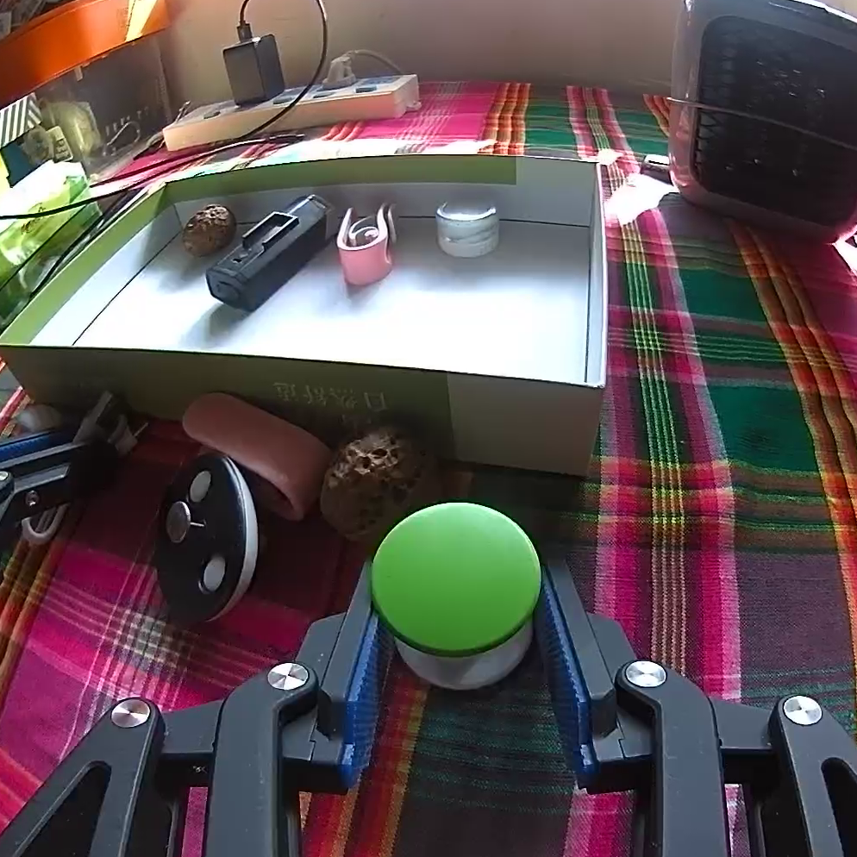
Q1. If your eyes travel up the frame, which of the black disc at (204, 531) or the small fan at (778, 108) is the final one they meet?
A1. the small fan

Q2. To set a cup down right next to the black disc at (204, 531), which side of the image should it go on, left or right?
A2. left

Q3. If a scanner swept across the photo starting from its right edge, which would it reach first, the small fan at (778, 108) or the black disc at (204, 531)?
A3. the small fan

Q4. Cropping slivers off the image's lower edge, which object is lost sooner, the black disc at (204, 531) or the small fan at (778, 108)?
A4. the black disc

